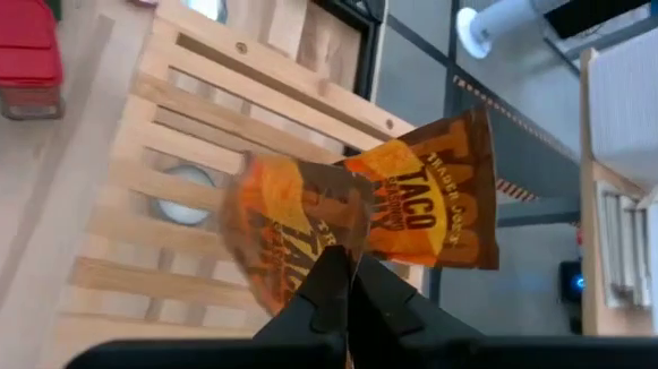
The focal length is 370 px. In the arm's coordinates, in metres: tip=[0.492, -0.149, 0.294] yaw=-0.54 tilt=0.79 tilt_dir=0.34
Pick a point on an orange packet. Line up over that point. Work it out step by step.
Orange packet: at (290, 232)
Spot straight below the gripper: (282, 269)
Error right in the picture: about -0.003 m
Error up in the picture: about 0.012 m
Picture right, in the arm's axes = (cos(yaw), sin(yaw)) = (cos(-0.54), sin(-0.54)) = (0.858, -0.514)
Picture up, in the arm's axes = (-sin(yaw), cos(yaw)) = (0.514, 0.858)
Move = error right * picture right + error up * picture up = -0.003 * (0.858, -0.514) + 0.012 * (0.514, 0.858) = (0.004, 0.012) m
Target = tip + move = (0.492, -0.149) + (0.004, 0.012) = (0.496, -0.137) m
Length of the move = sqrt(0.004^2 + 0.012^2) = 0.013 m
Lined up before moving (within 0.02 m)? 0.013 < 0.02, so yes
